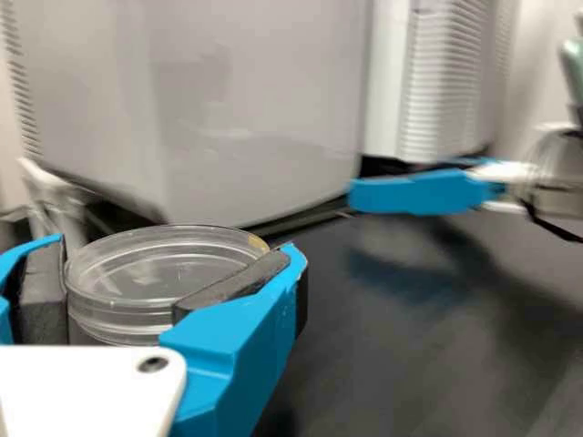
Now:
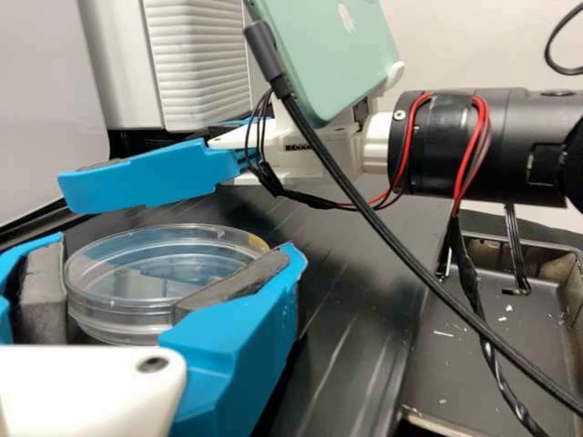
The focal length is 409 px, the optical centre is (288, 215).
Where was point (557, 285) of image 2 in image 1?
out of view
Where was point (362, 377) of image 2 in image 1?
out of view
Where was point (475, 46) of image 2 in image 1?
out of view
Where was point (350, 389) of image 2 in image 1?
out of view
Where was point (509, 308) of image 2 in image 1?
out of view
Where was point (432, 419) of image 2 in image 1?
out of view
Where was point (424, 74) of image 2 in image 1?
out of view
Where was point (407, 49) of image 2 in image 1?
out of view
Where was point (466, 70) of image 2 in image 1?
out of view
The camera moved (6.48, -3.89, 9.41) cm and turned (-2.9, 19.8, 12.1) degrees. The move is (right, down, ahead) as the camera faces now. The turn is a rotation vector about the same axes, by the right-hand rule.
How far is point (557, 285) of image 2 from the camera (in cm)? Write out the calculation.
Match in image 1: out of view, so can't triangulate
Estimated depth ≈ 39.9 cm
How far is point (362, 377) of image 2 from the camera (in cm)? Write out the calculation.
Match in image 1: out of view, so can't triangulate
Estimated depth ≈ 14.3 cm
